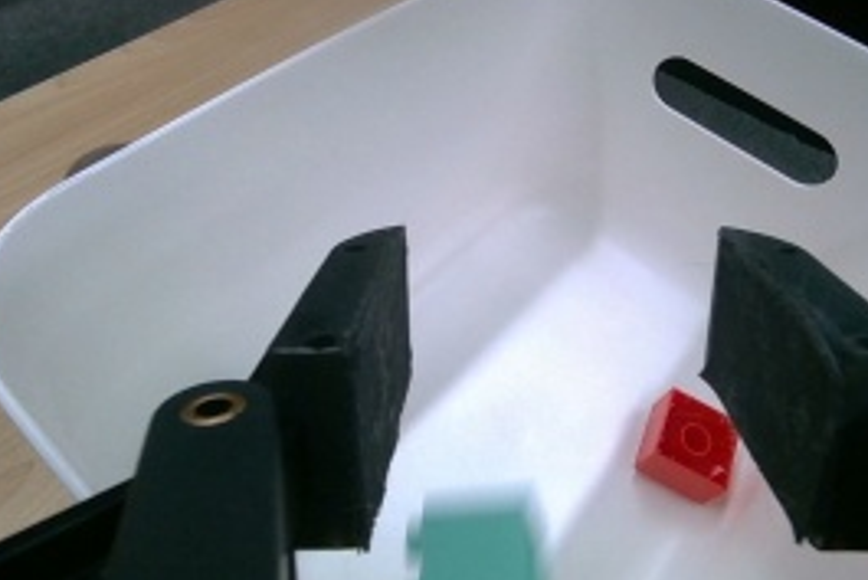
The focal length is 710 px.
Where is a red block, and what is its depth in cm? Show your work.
Location: (689, 444)
Edges: (647, 426), (732, 468)
Apparent span = sqrt((732 - 647)**2 + (468 - 426)**2) = 95 px
Physical span ~ 3.5 cm
Distance from the camera = focal length * physical span / apparent span = 710 * 3.5 / 95 = 26.2 cm
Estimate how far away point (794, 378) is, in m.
0.080
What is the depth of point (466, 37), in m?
0.254
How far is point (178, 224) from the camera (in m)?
0.185
